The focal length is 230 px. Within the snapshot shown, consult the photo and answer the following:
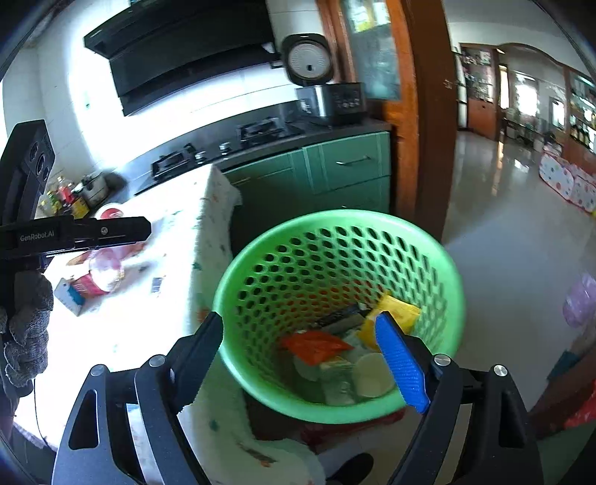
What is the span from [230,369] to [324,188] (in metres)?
0.842

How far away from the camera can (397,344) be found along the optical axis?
87mm

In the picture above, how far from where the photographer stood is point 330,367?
0.263 metres

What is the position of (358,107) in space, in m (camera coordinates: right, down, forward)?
(0.249, -0.594, 0.774)

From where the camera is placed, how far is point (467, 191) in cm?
167.0

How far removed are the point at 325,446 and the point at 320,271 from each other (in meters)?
0.711

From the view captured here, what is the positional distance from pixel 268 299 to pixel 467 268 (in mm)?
1284

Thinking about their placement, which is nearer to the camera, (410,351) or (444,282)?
(410,351)

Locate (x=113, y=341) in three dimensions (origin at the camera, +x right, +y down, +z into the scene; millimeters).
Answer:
(-221, 105, 195)

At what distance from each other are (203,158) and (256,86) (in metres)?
0.580

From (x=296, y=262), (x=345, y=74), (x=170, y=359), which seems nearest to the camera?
(x=170, y=359)

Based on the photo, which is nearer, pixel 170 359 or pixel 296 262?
pixel 170 359

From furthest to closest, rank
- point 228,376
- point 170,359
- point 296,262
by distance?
point 296,262 > point 228,376 > point 170,359

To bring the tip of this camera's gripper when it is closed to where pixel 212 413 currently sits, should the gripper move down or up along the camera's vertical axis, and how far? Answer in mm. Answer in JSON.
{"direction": "down", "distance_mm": 96}

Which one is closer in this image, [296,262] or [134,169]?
[296,262]

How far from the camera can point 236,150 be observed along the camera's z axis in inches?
31.52

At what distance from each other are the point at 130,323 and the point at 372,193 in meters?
1.016

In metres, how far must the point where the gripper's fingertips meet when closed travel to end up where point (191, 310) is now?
0.147

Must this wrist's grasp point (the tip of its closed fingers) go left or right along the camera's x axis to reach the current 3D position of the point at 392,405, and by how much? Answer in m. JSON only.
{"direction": "right", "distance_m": 0.069}

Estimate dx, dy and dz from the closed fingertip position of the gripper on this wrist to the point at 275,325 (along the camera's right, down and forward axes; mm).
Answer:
(-35, 75, 217)

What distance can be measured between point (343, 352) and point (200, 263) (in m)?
0.260

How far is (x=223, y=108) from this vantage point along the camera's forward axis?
1029 mm

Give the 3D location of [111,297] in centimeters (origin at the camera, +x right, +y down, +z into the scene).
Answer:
(-28.0, 6.6, 25.9)

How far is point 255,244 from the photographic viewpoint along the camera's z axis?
30.5 centimetres

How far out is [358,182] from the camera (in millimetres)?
941

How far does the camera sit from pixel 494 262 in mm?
1043

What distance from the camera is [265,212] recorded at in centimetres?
90.4
